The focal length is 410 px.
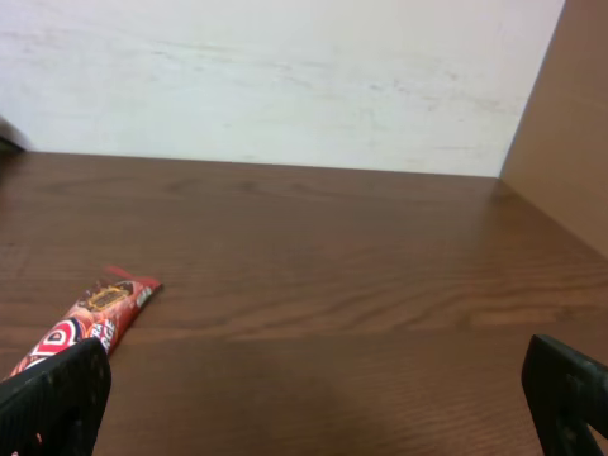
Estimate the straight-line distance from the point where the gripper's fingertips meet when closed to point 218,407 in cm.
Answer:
19.2

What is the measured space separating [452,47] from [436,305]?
15.16 inches

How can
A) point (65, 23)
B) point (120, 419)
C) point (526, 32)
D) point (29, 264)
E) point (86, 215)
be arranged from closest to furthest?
1. point (120, 419)
2. point (29, 264)
3. point (86, 215)
4. point (65, 23)
5. point (526, 32)

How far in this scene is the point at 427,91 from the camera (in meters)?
0.59

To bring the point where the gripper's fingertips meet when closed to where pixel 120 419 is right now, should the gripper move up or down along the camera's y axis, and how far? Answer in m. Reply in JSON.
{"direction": "down", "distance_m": 0.080}

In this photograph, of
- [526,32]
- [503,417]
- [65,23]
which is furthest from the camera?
[526,32]

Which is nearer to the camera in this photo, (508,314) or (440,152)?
(508,314)

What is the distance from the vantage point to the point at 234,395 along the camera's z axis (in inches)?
10.63

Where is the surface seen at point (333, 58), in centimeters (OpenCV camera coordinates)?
(4.0, -22.5, 54.4)

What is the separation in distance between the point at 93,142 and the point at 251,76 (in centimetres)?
22.5

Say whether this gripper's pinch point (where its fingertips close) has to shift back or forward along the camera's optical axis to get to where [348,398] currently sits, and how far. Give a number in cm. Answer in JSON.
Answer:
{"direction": "forward", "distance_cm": 18.5}

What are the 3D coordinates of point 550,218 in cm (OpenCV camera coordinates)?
(35.9, -1.4, 59.1)

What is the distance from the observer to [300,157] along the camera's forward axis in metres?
0.61

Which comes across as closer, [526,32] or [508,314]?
[508,314]

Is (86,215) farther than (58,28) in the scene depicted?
No

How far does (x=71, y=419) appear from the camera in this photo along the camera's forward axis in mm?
80

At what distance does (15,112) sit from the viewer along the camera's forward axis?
0.50m

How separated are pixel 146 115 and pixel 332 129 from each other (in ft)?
0.83

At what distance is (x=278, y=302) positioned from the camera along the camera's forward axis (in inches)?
13.93

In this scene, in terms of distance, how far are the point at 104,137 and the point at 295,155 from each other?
0.849ft

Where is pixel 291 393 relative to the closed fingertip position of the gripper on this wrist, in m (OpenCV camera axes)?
(-0.009, 0.077, 0.183)

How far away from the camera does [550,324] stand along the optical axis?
1.247ft

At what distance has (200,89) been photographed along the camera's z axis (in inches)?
20.93

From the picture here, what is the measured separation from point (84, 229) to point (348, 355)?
281 mm

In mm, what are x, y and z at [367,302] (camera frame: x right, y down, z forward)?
(58, 67, 371)

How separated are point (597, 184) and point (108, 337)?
58.7 cm

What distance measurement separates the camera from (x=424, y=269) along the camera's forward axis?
42.9cm
